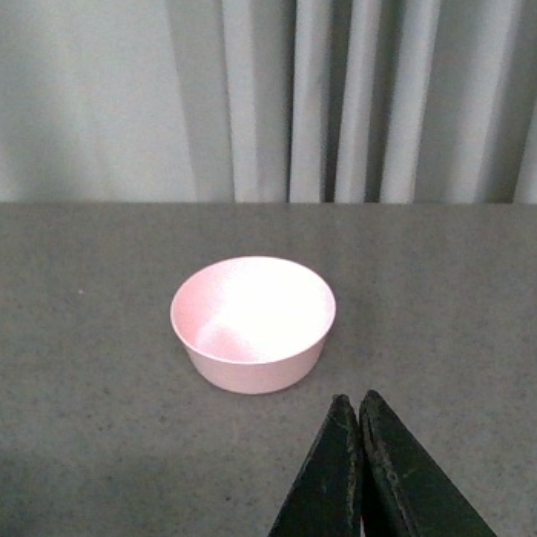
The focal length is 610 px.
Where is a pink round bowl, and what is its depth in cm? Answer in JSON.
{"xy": [252, 318], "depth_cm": 50.2}
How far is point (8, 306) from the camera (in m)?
0.53
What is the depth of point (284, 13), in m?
0.55
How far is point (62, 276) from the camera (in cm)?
55.9
